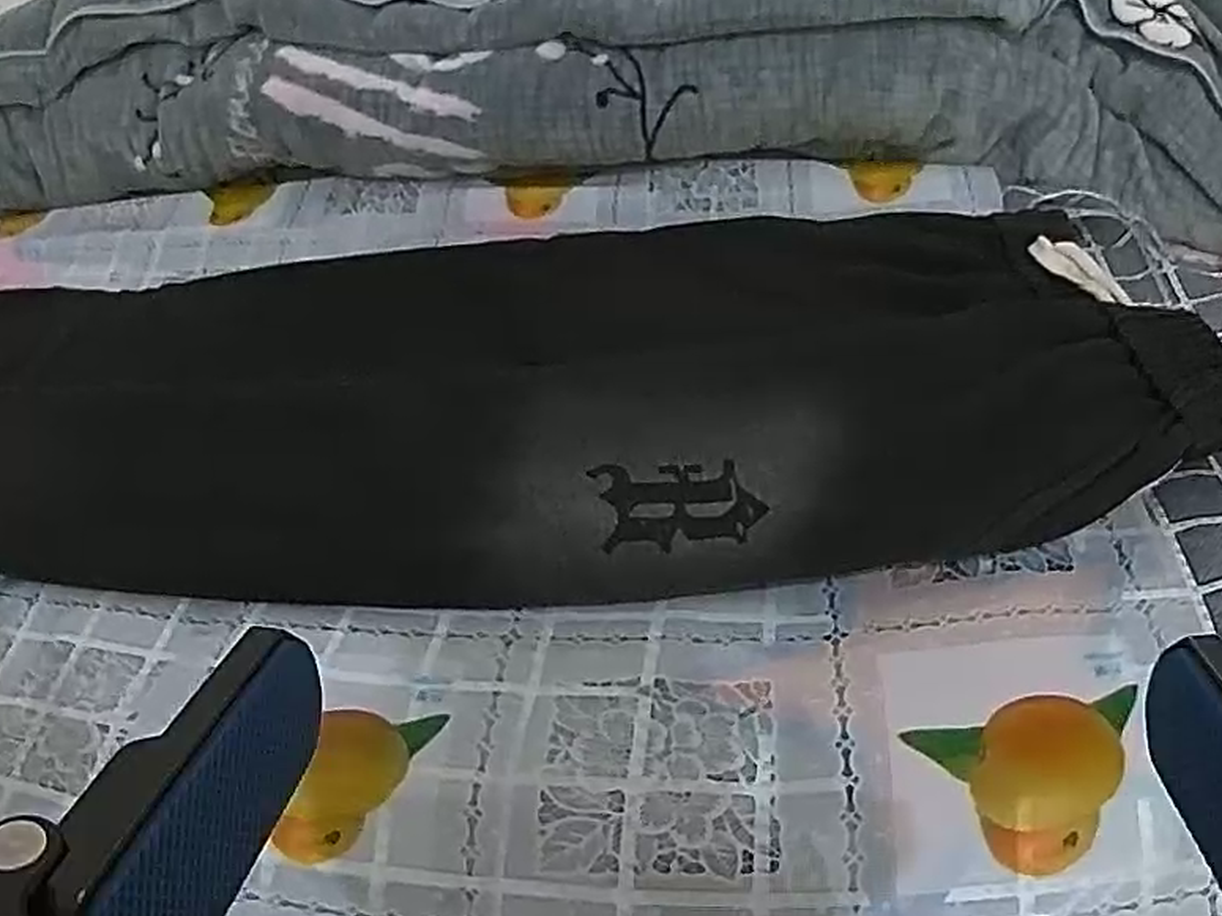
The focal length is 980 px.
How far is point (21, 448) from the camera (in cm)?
44.5
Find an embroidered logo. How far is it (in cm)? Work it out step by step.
Location: (678, 505)
Edges: (608, 509), (767, 504)
Apparent size = √((767 − 608)² + (509 − 504)²) = 159 px
Physical size ≈ 6.2 cm
Distance from the camera = focal length × physical size ÷ apparent size = 980 × 6.2 ÷ 159 = 38.2 cm
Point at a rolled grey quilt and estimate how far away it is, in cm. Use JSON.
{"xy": [655, 43], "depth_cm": 63.9}
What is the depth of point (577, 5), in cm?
64.1
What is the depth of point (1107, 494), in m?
0.38
